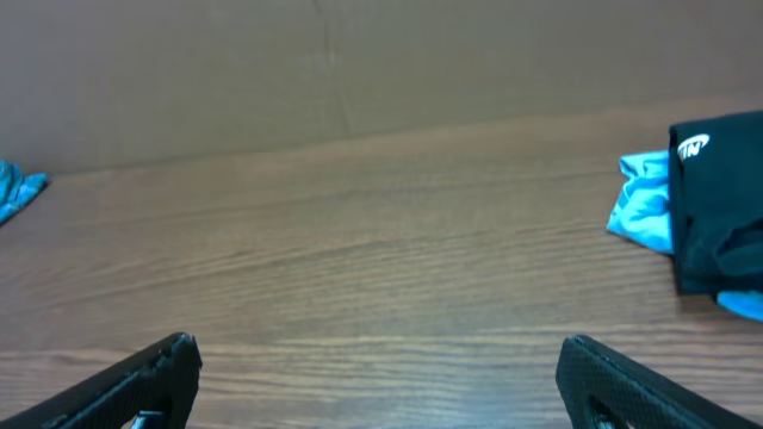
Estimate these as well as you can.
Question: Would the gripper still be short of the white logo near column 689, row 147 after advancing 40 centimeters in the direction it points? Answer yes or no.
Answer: No.

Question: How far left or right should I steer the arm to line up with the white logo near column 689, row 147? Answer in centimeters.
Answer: Right: 27.1 centimeters.

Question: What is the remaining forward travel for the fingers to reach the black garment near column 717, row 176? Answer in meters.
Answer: 0.222 meters.

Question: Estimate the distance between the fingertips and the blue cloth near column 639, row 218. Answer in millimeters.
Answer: 353 millimeters.

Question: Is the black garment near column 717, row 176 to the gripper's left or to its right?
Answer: Right.

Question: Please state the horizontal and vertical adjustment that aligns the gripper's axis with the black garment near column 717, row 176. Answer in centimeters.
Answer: Right: 27.1 centimeters, down: 3.0 centimeters.

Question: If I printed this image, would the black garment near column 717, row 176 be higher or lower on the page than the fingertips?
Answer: Higher.

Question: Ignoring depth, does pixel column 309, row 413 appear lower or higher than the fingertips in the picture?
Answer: Lower.

